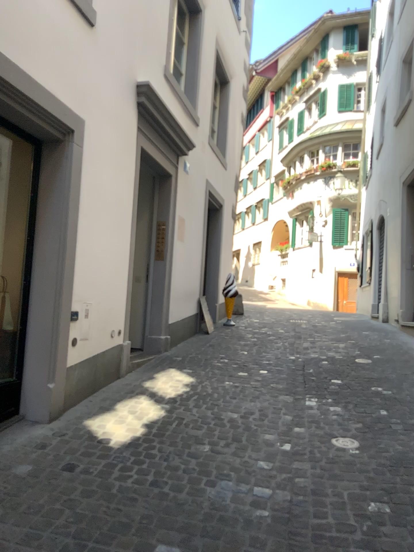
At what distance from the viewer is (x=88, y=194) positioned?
3686mm

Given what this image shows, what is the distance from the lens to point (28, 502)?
88.9 inches

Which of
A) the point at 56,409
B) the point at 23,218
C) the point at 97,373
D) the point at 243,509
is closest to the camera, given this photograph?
the point at 243,509

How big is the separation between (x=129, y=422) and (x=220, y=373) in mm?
1651

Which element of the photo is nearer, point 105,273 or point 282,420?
point 282,420

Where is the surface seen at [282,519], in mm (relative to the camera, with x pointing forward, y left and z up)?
(2240, -364, -1198)

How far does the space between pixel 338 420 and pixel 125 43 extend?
380cm

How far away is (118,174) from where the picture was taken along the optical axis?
4.33 m

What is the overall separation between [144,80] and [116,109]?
2.41 feet

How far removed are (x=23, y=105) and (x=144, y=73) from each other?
2098 millimetres

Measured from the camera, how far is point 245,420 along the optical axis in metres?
3.51

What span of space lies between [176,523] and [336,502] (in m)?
0.87

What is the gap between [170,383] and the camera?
434cm

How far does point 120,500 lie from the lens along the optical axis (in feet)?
7.59

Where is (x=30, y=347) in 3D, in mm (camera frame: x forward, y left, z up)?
(3340, 1294, -530)

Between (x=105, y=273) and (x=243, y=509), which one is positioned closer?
(x=243, y=509)

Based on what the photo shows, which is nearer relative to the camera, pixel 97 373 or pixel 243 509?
pixel 243 509

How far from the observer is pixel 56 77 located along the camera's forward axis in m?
3.18

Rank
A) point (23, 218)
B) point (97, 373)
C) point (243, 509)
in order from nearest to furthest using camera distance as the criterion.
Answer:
1. point (243, 509)
2. point (23, 218)
3. point (97, 373)

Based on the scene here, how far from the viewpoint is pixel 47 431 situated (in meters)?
3.08

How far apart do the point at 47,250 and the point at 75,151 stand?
76 centimetres

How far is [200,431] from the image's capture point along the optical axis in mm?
3248

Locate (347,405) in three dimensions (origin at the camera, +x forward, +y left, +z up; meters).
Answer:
(3.88, -1.18, -1.11)
